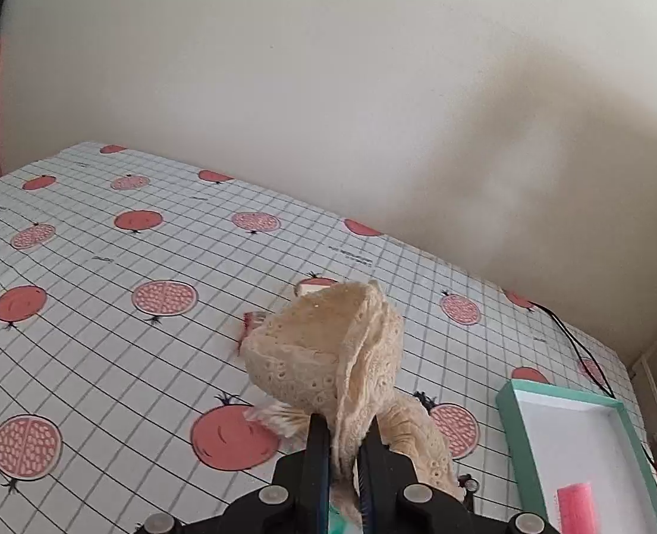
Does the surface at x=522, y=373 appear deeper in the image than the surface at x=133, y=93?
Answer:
no
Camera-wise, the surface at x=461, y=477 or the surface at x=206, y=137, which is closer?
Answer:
the surface at x=461, y=477
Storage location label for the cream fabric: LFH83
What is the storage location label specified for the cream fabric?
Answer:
LFH83
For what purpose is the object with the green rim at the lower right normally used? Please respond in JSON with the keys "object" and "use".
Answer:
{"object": "shallow tray or box", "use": "holding or storing small items"}
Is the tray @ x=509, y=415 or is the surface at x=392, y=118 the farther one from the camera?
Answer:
the surface at x=392, y=118
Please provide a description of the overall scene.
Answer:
A black gripper holds a piece of cream, eyelet-patterned fabric above a surface with a white grid and red fruit print. A shallow container with a pink item inside stands at the lower right, with dark cables nearby. A plain, pale wall with a soft shadow fills the background.
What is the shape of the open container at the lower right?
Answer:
The container is rectangular.
